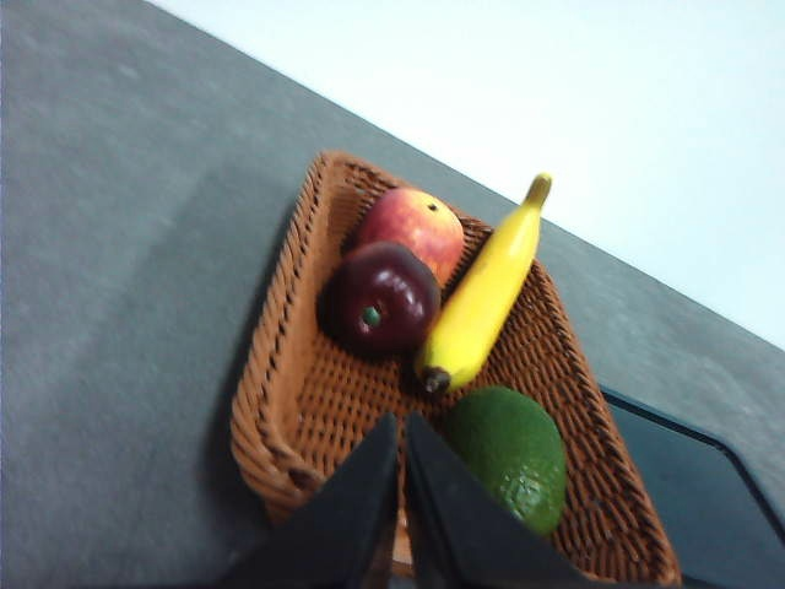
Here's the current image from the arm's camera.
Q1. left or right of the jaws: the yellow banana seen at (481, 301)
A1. Right, I think.

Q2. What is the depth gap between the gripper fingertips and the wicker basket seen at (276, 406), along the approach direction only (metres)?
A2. Looks like 0.06 m.

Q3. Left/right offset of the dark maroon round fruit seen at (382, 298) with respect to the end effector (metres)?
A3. 0.01 m left, more or less.

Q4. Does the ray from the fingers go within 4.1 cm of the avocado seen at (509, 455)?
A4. No.

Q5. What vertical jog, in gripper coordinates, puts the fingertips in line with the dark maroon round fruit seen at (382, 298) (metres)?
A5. It's 0.03 m down in the gripper's frame.

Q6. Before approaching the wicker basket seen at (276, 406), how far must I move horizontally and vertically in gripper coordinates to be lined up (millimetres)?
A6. It's 44 mm left and 32 mm down in the gripper's frame.

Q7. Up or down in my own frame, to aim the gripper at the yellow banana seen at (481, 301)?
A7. To aim directly at the yellow banana seen at (481, 301), the end effector must shift, in its own frame, down.

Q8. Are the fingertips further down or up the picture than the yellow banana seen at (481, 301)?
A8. The fingertips are further down in the picture.

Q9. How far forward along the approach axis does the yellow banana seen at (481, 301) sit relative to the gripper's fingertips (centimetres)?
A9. 22 cm in the pointing direction.

